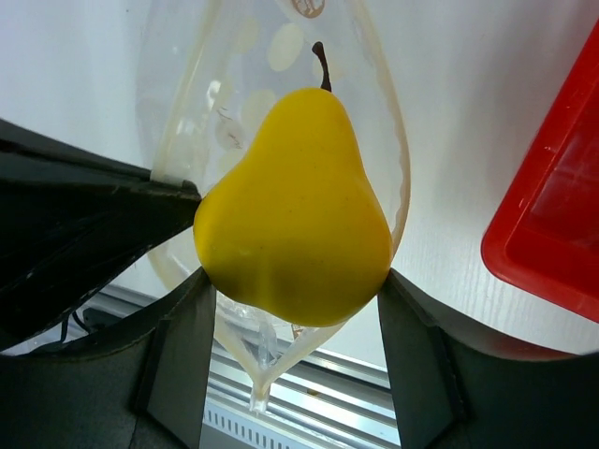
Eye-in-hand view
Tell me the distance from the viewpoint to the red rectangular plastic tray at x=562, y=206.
25.3 centimetres from the camera.
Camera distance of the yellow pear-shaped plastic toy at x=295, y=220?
Approximately 11.4 centimetres.
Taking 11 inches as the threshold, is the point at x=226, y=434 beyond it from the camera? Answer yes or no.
Yes.
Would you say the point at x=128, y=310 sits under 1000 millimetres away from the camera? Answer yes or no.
Yes.
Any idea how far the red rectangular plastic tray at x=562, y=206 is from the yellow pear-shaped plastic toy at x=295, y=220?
Straight line: 23.0 centimetres.
